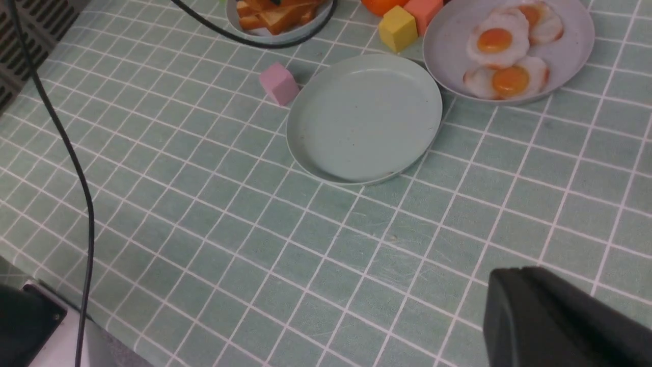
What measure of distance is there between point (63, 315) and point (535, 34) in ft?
2.127

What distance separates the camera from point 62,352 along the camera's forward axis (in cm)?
52.5

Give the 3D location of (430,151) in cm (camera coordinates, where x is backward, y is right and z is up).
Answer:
(-52.3, 10.8, 4.6)

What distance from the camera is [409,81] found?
1.869ft

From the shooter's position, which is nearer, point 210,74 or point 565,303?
point 565,303

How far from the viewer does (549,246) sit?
0.436m

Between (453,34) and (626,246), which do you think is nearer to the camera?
(626,246)

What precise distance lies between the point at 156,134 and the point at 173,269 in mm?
222

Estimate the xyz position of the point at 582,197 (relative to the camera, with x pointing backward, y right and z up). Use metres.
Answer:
(-0.450, 0.240, -0.005)

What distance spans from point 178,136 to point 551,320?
24.57 inches

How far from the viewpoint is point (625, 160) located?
0.457m

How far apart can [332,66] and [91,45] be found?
1.621ft

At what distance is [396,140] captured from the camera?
537 mm

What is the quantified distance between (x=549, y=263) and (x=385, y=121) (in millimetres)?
240

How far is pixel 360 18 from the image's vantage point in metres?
0.657

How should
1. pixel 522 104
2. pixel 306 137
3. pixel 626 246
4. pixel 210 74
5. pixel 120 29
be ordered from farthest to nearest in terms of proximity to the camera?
pixel 120 29
pixel 210 74
pixel 306 137
pixel 522 104
pixel 626 246

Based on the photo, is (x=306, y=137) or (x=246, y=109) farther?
(x=246, y=109)

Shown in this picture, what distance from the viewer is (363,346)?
438 millimetres

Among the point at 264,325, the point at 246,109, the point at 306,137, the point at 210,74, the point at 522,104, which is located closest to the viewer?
the point at 264,325

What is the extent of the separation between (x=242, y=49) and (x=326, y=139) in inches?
9.54

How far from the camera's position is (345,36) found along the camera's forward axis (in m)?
0.648

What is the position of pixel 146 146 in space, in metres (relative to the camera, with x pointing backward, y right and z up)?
(-0.655, -0.267, 0.064)

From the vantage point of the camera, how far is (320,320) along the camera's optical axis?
46.3 cm
